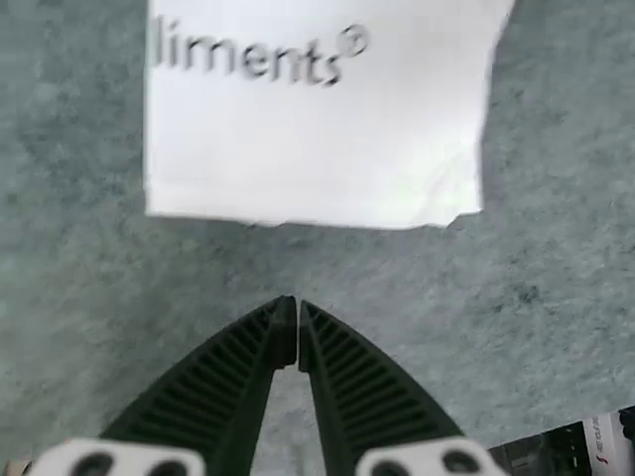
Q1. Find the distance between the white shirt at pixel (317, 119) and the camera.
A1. 20.7 cm

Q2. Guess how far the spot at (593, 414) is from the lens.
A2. 29.3 cm

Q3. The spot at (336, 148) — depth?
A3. 21.1 cm

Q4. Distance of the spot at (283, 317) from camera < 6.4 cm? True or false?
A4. False

